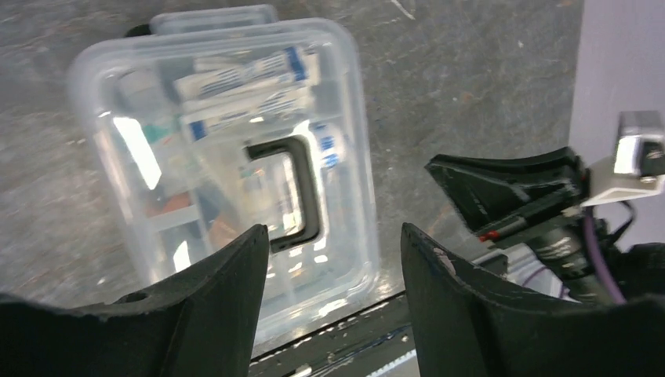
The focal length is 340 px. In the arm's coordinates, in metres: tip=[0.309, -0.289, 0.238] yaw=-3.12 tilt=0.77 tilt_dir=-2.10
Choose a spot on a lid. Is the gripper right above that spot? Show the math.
Lid: pixel (223, 118)
Spot straight below the gripper: (272, 188)
Error right in the image ≈ -0.028 m
Error up in the image ≈ 0.048 m
Image right, in the arm's axes = (cos(yaw), sin(yaw)) = (cos(-3.12), sin(-3.12)) = (-1.000, -0.022)
Image up, in the arm's axes = (-sin(yaw), cos(yaw)) = (0.022, -1.000)
Move = error right · image right + error up · image up = -0.028 · (-1.000, -0.022) + 0.048 · (0.022, -1.000) = (0.029, -0.047) m
New position = tip + move = (0.309, -0.289) + (0.029, -0.047) = (0.338, -0.336) m
Distance to move = √(0.029² + (-0.047)²) = 0.055 m
Lined up (within 0.02 m)? 0.055 ≥ 0.02, so no
